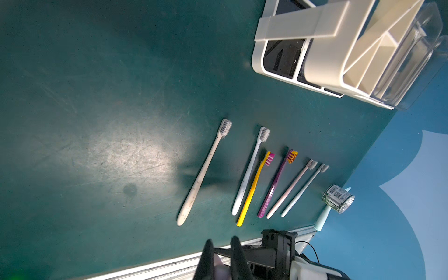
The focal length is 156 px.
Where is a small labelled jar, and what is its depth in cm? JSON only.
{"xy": [338, 198], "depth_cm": 51.8}
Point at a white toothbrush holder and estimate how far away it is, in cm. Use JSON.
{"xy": [322, 70], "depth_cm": 12.8}
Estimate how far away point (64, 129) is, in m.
0.15
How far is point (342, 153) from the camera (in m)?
0.47
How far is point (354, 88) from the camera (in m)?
0.14
